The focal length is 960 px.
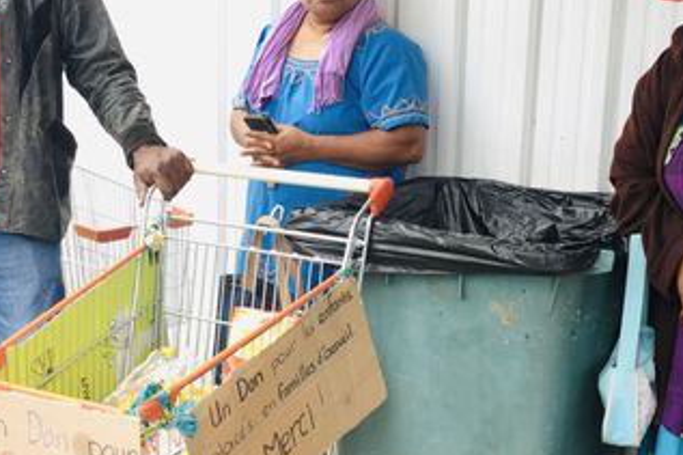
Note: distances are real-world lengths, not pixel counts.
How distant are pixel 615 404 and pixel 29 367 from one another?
1.36m

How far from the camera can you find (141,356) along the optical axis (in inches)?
97.8

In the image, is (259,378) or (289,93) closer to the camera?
(259,378)

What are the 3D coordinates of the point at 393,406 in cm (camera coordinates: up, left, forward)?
(-46, -13, 251)

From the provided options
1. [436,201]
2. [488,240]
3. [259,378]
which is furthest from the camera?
[436,201]

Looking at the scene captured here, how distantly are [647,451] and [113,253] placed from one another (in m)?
1.76

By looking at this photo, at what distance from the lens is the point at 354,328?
2.26m

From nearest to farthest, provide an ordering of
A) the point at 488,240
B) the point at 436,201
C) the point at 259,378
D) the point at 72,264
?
the point at 259,378 → the point at 488,240 → the point at 436,201 → the point at 72,264

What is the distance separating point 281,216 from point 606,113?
99 cm

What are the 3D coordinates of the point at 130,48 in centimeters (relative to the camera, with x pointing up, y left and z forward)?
(73, 86, 390)

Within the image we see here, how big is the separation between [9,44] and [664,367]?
6.32 ft

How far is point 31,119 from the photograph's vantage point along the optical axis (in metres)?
2.70

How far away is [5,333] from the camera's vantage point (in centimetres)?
286

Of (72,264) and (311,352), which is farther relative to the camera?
(72,264)

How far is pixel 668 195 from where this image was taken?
2.24 metres

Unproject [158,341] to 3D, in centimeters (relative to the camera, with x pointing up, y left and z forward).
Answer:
(-30, 48, 254)

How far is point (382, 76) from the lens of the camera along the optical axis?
287 centimetres

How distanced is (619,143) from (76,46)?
1.55m

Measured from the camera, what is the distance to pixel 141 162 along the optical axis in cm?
256

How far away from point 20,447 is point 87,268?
1.50m

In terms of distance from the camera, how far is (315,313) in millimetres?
2103

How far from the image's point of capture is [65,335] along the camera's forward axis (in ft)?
7.30

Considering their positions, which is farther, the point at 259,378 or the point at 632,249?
the point at 632,249
